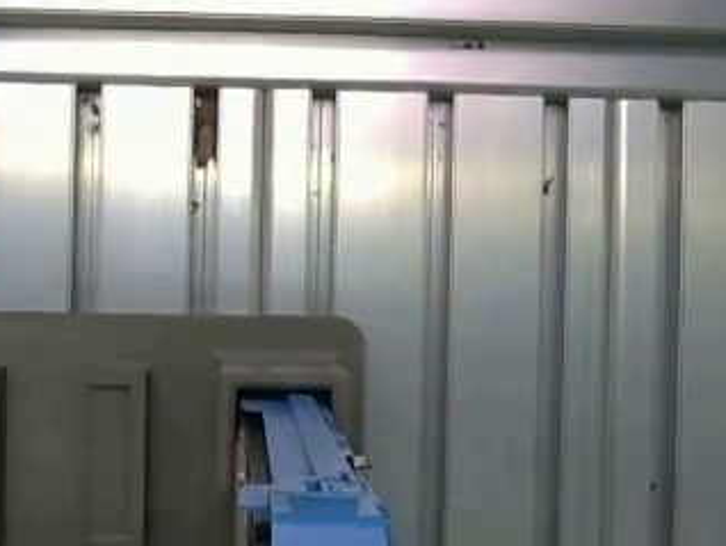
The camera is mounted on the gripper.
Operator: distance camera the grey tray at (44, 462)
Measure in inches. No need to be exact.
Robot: 11 in
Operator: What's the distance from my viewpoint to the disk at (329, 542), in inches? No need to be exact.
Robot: 5 in
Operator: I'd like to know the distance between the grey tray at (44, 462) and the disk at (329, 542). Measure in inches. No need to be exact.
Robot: 7 in
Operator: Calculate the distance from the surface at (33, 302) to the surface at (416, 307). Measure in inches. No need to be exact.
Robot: 5 in
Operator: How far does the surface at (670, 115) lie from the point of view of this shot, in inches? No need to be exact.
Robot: 13 in
